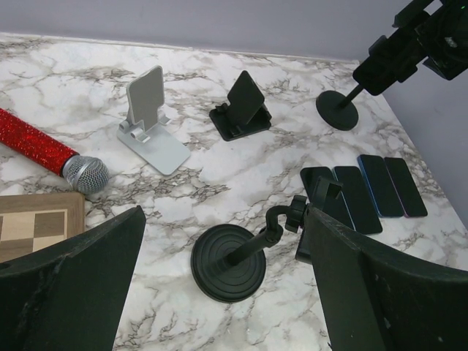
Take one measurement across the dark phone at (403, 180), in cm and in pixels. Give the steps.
Actual size ≈ 14.3 cm
Edges: (394, 158), (417, 216)
Apparent size = √((417 − 394)² + (216 − 158)²) = 62 px
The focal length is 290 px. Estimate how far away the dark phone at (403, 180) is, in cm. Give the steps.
Distance = focal length × actual size / apparent size = 290 × 14.3 / 62 = 66.9 cm
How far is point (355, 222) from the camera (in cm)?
53.7
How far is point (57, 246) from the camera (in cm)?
9.4
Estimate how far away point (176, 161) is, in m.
0.465
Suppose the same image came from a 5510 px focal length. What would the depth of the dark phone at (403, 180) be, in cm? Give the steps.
Distance = focal length × actual size / apparent size = 5510 × 14.3 / 62 = 1270.9 cm
